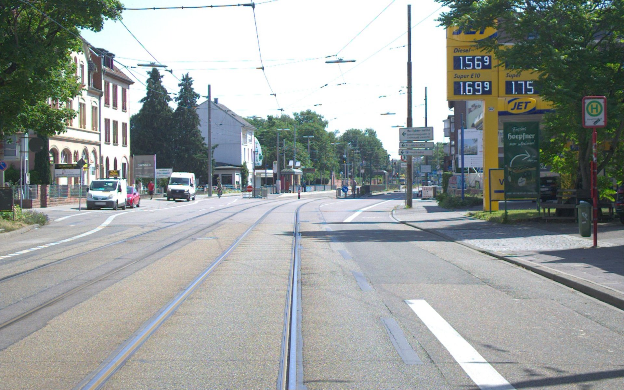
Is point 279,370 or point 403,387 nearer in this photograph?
point 403,387

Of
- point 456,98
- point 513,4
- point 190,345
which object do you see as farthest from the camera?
point 456,98

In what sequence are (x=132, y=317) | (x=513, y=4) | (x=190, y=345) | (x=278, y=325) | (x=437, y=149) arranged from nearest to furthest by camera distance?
1. (x=190, y=345)
2. (x=278, y=325)
3. (x=132, y=317)
4. (x=513, y=4)
5. (x=437, y=149)

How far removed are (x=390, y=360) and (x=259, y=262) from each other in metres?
12.1

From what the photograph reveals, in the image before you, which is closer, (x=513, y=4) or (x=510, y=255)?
(x=510, y=255)

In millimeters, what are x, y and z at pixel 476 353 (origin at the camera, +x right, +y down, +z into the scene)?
(1515, 1466, 10110)

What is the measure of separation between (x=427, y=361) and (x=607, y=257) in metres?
12.2

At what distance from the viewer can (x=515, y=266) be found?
20.3 meters

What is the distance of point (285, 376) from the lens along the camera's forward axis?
8.88 metres

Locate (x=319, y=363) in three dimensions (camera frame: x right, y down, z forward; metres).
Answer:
(0.08, 1.44, 9.38)

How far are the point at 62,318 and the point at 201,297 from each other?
102 inches

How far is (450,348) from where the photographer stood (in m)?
10.4

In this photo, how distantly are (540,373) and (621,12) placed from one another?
2524 centimetres

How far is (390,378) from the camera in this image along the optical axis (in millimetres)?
8709

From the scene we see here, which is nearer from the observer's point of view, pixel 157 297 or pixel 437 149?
pixel 157 297

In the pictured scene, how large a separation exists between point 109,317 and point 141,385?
4503 mm

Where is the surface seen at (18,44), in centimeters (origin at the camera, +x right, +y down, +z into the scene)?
(-875, -438, 3347)

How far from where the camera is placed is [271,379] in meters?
8.70

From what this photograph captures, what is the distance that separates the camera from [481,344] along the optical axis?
10727mm

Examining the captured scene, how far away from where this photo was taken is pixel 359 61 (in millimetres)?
61718

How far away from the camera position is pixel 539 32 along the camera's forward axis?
3119cm

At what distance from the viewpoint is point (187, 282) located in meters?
17.4

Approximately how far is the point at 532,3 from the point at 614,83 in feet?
12.4
